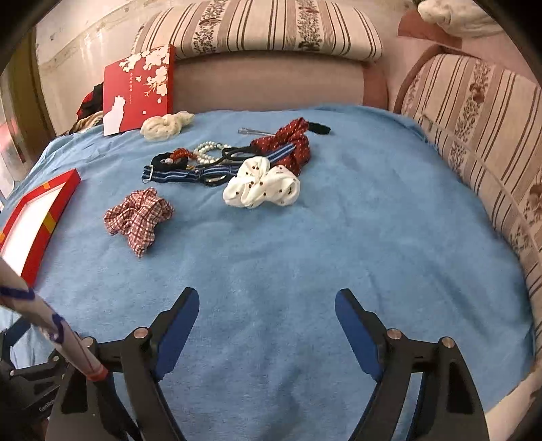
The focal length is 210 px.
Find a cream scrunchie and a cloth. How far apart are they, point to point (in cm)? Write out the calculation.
Cream scrunchie: at (256, 184), depth ≈ 19.6 cm
Cloth: at (134, 218), depth ≈ 18.0 cm
Gap across the image ≈ 12.8 cm
Depth gap = 19.6 - 18.0 = 1.6 cm
Straight-line distance = √(gap across the image² + depth gap²) = √(12.8² + 1.6²) = 12.9 cm
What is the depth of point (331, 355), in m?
0.13
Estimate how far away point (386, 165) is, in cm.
29.8
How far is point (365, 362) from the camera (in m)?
0.07
